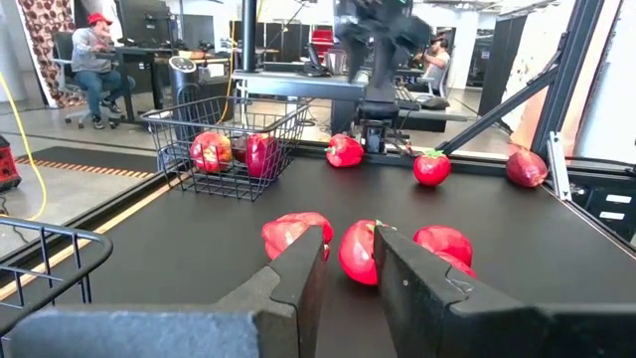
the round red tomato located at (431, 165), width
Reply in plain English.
The round red tomato located at (431, 165) has a width of 6.9cm.
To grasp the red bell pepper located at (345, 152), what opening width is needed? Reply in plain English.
The red bell pepper located at (345, 152) is roughly 8.0cm across.
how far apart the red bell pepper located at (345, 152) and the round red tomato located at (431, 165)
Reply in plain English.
A string stretched from the red bell pepper located at (345, 152) to the round red tomato located at (431, 165) would measure 18.1cm.
